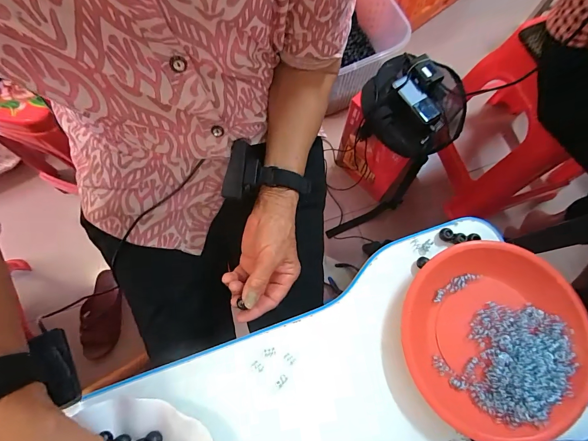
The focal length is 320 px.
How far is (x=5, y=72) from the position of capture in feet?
0.764

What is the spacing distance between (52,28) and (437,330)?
428 mm

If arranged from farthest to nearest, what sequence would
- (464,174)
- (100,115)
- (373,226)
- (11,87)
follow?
(373,226) > (464,174) > (11,87) > (100,115)

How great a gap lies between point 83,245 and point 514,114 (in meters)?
1.624

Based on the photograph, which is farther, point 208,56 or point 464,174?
point 464,174

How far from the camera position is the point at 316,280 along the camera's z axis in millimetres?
488

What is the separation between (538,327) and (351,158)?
0.722m

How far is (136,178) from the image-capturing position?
16.72 inches

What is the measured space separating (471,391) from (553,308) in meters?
0.130

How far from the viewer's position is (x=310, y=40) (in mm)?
360

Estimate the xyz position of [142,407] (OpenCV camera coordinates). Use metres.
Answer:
(-0.144, 0.179, 0.312)

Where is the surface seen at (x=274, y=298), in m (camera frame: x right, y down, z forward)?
(-0.023, 0.093, 0.383)

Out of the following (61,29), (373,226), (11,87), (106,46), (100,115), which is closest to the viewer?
(61,29)

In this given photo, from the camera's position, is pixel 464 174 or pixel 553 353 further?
pixel 464 174

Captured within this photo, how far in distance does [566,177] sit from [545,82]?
47.4 cm

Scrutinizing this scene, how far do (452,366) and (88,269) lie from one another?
4.284ft

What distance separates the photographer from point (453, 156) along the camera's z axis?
94.2cm

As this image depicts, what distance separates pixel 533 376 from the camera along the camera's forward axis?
1.032 ft

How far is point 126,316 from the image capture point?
3.093ft

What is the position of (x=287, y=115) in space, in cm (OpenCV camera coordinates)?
(-0.8, -13.5, 41.7)

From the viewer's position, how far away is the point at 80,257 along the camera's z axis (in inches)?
48.65

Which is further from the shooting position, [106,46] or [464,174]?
[464,174]

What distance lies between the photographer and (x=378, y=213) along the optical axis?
1.000m
